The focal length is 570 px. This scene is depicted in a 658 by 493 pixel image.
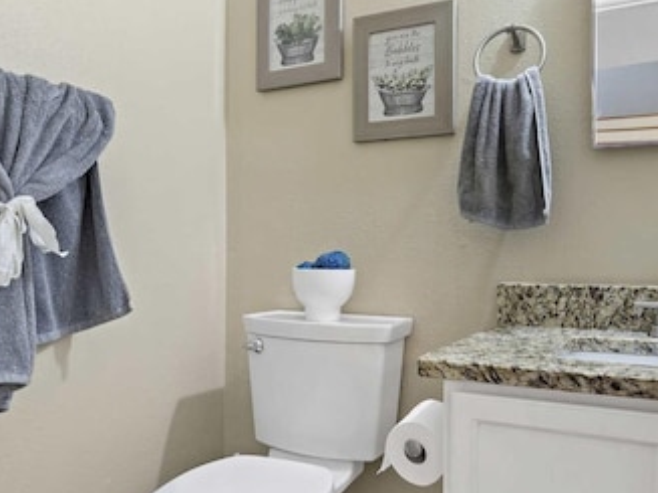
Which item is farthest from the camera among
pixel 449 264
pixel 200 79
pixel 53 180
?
pixel 200 79

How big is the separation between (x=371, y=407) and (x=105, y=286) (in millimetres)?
696

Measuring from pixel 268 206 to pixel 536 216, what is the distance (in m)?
0.82

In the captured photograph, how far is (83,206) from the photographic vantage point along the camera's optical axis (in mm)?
1388

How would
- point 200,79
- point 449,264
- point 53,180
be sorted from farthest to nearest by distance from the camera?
point 200,79
point 449,264
point 53,180

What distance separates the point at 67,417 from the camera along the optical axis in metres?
1.39

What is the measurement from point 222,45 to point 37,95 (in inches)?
29.2

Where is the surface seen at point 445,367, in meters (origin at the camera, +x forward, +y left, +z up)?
(0.89, -0.19, -0.19)

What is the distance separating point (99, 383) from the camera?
146cm

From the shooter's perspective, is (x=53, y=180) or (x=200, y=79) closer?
(x=53, y=180)

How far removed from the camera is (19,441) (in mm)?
1286

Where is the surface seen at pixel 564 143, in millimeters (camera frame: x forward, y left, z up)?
(1368, -581, 250)

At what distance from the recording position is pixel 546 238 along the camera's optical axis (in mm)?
1377

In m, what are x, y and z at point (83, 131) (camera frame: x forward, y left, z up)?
(1.34, 0.55, 0.26)

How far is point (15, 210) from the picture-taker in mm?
1147

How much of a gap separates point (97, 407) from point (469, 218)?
1.04 meters

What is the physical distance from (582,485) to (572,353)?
0.36 metres

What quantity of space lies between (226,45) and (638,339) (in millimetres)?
1481

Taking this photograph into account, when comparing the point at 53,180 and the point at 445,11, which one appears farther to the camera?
the point at 445,11

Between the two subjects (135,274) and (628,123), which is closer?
(628,123)

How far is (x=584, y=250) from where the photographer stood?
1336 millimetres

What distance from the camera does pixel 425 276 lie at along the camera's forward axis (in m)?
1.52

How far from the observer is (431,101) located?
1.52 meters
